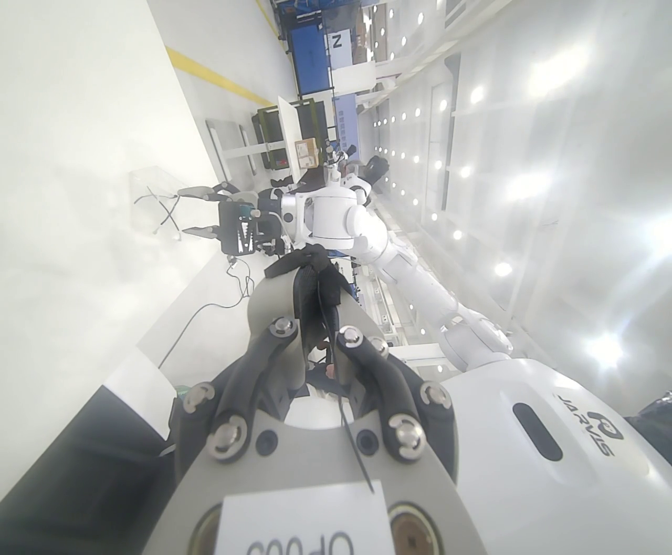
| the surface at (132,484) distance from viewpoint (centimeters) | 54 |
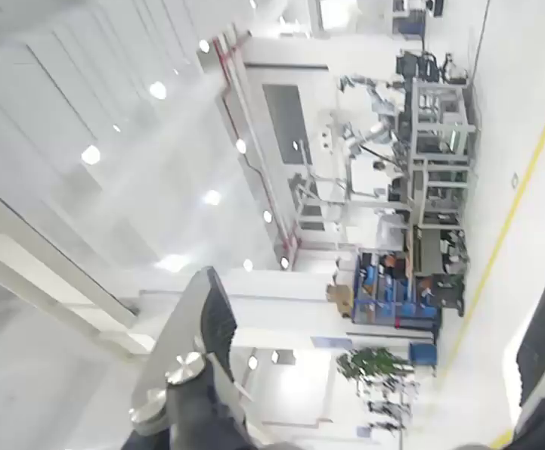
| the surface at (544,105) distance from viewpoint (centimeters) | 181 |
